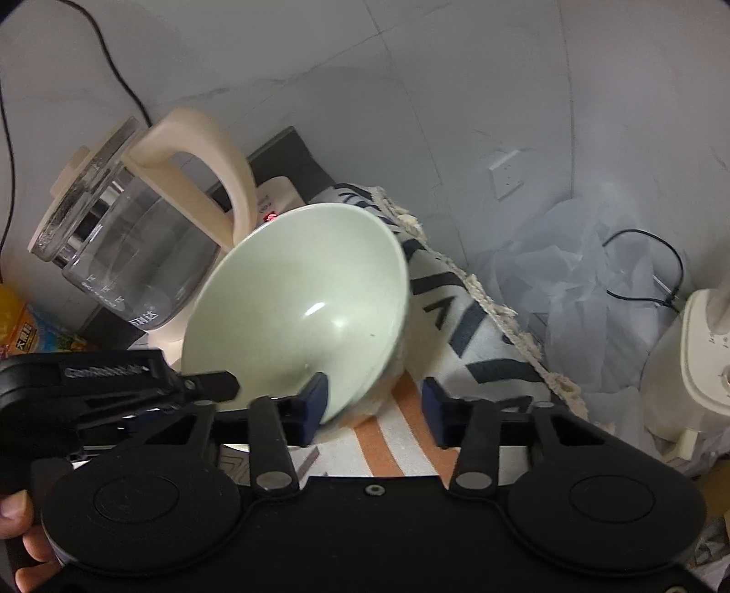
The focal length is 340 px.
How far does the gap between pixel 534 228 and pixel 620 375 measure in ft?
1.241

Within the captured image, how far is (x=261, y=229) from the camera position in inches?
8.64

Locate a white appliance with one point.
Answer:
(703,356)

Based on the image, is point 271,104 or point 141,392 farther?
point 271,104

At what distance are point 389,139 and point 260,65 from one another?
0.706 feet

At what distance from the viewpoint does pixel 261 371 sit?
0.655ft

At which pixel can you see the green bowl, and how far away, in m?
[301,301], 0.215 m

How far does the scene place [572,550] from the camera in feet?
0.111

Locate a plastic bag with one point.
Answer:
(570, 274)

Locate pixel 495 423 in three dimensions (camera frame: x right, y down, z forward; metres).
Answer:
(0.031, 0.031, 0.079)

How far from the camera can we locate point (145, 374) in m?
0.126

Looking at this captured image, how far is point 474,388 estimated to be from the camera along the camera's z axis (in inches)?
6.83

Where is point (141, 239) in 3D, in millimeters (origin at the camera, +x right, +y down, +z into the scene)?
(-173, -45, 206)

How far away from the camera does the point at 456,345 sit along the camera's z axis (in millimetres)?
192

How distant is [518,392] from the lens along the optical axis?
6.49 inches

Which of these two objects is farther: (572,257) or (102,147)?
(572,257)

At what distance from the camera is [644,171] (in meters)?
0.478

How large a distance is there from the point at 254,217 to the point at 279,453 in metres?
0.232

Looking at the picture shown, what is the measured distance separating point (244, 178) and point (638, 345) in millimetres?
716

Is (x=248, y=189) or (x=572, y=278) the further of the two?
(x=572, y=278)
